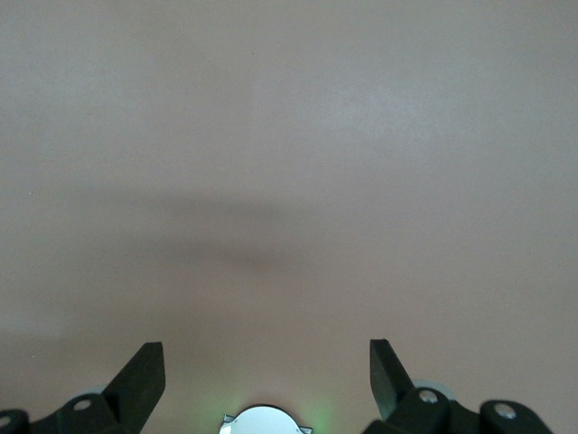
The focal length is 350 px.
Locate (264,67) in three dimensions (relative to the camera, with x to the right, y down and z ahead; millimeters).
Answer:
(-46, -258, 595)

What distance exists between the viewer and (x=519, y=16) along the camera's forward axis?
1.806 ft

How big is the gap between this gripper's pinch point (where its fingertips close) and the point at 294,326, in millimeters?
537

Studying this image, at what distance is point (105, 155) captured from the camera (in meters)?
0.639

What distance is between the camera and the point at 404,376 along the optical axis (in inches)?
4.67

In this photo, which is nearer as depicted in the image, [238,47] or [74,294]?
[238,47]

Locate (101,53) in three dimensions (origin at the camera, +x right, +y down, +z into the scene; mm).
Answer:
(-332, -288, 606)

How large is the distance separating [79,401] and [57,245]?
0.687 metres

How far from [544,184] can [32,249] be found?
952 mm

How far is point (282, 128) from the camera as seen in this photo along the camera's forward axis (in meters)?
0.614

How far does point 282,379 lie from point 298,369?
4.0 cm

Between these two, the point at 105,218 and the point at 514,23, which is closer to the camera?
the point at 514,23

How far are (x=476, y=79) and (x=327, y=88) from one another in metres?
0.246

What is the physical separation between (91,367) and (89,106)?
522mm

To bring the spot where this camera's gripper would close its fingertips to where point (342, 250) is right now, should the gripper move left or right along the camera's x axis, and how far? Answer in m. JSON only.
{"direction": "right", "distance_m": 0.106}

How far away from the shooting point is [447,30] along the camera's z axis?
562 mm

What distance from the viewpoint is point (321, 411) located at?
0.708 meters

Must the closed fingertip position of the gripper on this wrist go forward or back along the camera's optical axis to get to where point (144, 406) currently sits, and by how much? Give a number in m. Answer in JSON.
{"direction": "back", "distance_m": 0.034}

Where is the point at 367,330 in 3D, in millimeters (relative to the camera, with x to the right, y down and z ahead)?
(146, 215, 670)

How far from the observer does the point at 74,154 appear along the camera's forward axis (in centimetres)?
63.9

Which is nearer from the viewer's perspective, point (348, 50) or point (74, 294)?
point (348, 50)

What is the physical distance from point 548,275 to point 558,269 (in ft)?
0.062

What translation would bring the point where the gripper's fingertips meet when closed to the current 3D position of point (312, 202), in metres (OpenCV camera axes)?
(0.048, -0.089, 0.470)

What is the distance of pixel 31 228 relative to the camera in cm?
66.8

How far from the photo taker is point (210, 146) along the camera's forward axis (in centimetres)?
62.5
